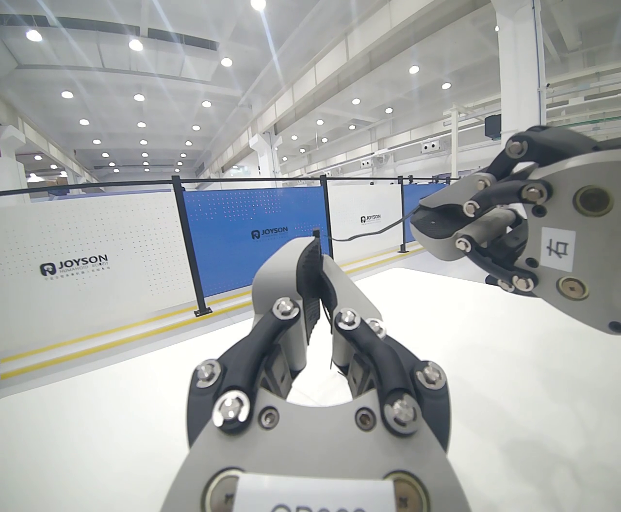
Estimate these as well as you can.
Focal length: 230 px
Point x=390, y=260 is how far from the camera, in m?
=> 3.00
Order point x=322, y=80 and point x=409, y=186 by distance to the camera: which is closest?
=> point x=409, y=186
What's the additional depth of point x=234, y=245 compared with point x=137, y=435, in m?
=> 1.79
Which is at less depth: point x=293, y=63 or point x=115, y=257?
=> point x=115, y=257
Between point x=293, y=63 and point x=390, y=260, how far is it, in m?
=> 6.36
From point x=409, y=186, how far is point x=322, y=80, in m?
=> 5.43
